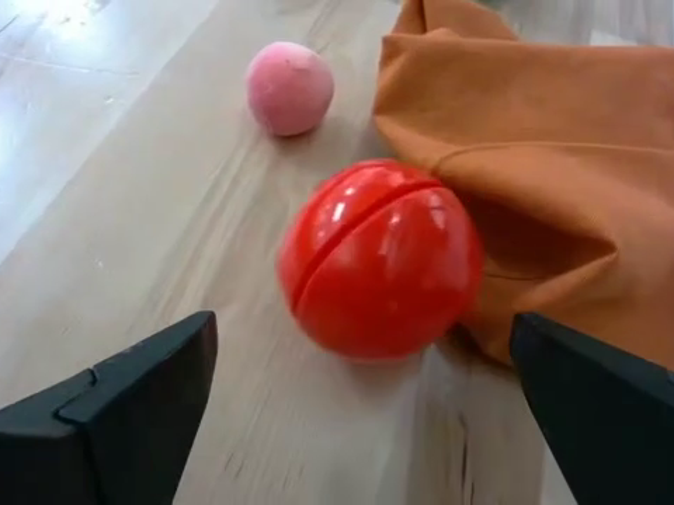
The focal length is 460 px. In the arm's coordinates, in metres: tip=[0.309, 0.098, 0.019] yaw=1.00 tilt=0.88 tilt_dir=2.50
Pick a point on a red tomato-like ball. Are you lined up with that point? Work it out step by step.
Red tomato-like ball: at (379, 260)
Where the gripper would land if lowered vertically: (374, 335)
Gap right in the image ≈ -0.001 m
Gap up in the image ≈ 0.014 m
Image right, in the arm's axes = (cos(yaw), sin(yaw)) = (cos(1.00), sin(1.00)) = (0.540, 0.841)
Image up, in the arm's axes = (-sin(yaw), cos(yaw)) = (-0.841, 0.540)
Move = gap right × image right + gap up × image up = -0.001 × (0.540, 0.841) + 0.014 × (-0.841, 0.540) = (-0.012, 0.007) m
Target = tip + move = (0.309, 0.098) + (-0.012, 0.007) = (0.297, 0.105) m
Distance to move = √((-0.012)² + 0.007²) = 0.014 m
Lined up (within 0.02 m)? 0.014 < 0.02, so yes
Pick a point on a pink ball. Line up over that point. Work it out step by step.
Pink ball: at (289, 87)
Where the gripper would land if lowered vertically: (374, 335)
Gap right in the image ≈ -0.026 m
Gap up in the image ≈ 0.095 m
Image right, in the arm's axes = (cos(yaw), sin(yaw)) = (cos(1.00), sin(1.00)) = (0.540, 0.841)
Image up, in the arm's axes = (-sin(yaw), cos(yaw)) = (-0.841, 0.540)
Move = gap right × image right + gap up × image up = -0.026 × (0.540, 0.841) + 0.095 × (-0.841, 0.540) = (-0.094, 0.029) m
Target = tip + move = (0.309, 0.098) + (-0.094, 0.029) = (0.215, 0.127) m
Distance to move = √((-0.094)² + 0.029²) = 0.098 m
Lined up to begin with (within 0.02 m)? 0.098 ≥ 0.02, so no
